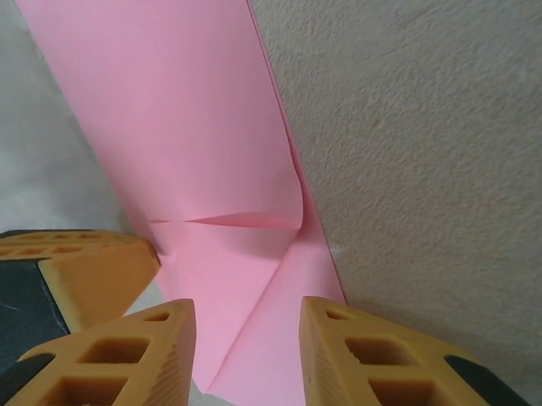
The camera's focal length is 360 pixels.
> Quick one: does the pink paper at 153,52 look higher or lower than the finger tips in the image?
In the image, the pink paper at 153,52 appears higher than the finger tips.
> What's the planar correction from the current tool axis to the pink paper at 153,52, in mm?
It's 28 mm left and 60 mm up.
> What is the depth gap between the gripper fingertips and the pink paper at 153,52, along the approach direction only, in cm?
Still 4.0 cm.
